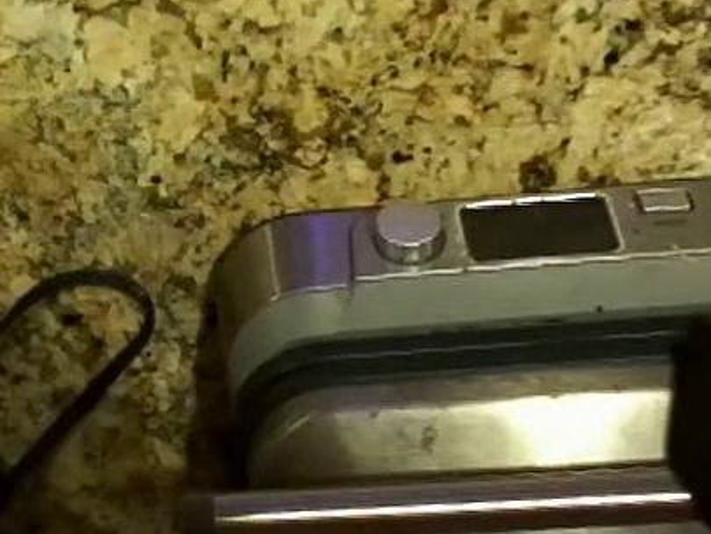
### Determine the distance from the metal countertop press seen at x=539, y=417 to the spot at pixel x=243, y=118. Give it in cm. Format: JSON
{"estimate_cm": 19.5}

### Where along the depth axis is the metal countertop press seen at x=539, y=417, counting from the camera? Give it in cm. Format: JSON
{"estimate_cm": 57.4}

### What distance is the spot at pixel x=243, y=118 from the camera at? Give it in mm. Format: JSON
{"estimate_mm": 625}

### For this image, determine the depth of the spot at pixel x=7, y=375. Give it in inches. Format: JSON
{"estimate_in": 27.2}

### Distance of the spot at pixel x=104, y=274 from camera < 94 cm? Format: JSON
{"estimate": true}

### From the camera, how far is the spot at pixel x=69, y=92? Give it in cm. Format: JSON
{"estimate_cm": 60.7}

